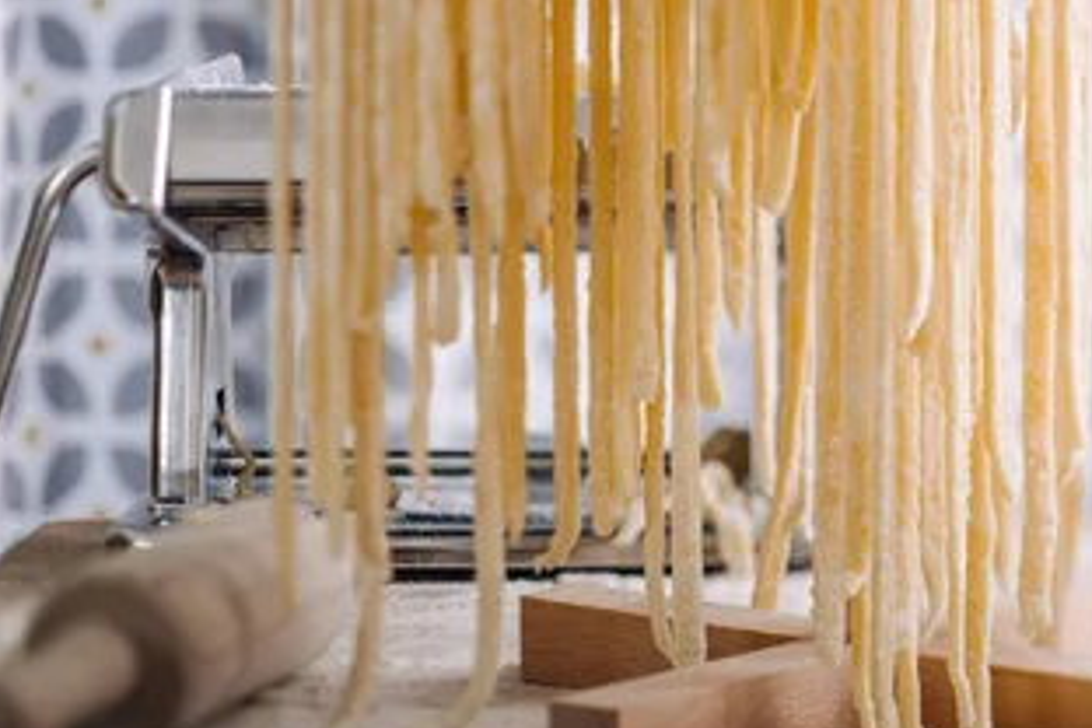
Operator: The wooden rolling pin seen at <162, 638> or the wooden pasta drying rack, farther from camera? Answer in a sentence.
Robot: The wooden pasta drying rack, it's more distant.
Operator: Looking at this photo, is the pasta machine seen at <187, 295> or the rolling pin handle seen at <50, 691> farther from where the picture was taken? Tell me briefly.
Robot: the pasta machine
